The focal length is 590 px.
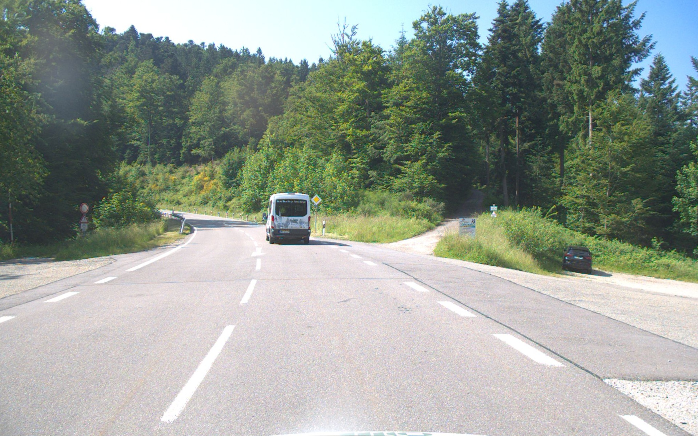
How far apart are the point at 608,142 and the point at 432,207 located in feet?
51.2

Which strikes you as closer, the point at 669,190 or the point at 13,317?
the point at 13,317

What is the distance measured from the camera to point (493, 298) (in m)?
11.0

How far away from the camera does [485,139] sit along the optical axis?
73.5 meters

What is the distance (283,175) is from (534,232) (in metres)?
38.1

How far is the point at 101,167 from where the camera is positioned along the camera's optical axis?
236 feet

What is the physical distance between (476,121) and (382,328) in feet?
189

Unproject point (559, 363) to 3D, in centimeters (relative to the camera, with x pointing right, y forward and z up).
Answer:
(217, 620, -150)

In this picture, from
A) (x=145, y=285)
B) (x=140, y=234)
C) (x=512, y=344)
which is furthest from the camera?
(x=140, y=234)

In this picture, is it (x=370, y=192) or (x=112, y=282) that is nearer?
(x=112, y=282)

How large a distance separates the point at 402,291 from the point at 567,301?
3295mm

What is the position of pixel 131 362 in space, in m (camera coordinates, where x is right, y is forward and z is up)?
(-2.39, 6.27, -1.50)

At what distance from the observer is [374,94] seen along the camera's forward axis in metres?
72.0

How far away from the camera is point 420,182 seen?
59819 millimetres

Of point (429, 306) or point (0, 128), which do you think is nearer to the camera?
point (429, 306)

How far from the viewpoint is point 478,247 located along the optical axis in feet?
93.9

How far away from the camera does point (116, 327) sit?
8.17m

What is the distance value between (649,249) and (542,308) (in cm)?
4017

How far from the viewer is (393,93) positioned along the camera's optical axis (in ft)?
211

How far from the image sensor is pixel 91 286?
1332 cm

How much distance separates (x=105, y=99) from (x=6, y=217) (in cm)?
2831

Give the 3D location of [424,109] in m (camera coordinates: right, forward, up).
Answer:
(7.60, 63.79, 10.89)

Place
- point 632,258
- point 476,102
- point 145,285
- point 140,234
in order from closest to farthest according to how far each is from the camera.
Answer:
point 145,285, point 140,234, point 632,258, point 476,102
